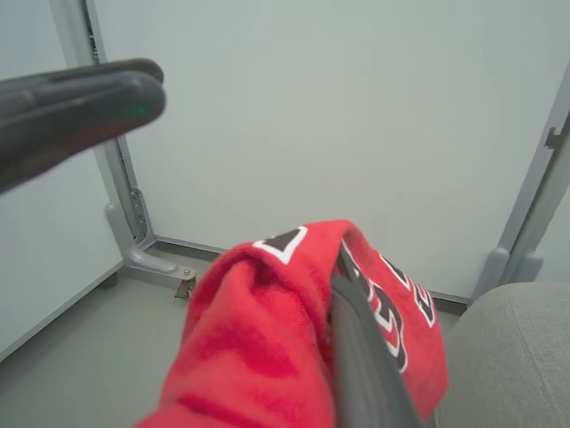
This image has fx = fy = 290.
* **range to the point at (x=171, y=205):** 87.2 cm
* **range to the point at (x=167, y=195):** 86.0 cm
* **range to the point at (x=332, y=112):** 59.8 cm
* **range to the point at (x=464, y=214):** 60.0 cm
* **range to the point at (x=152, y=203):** 89.6 cm
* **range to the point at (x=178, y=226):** 90.2 cm
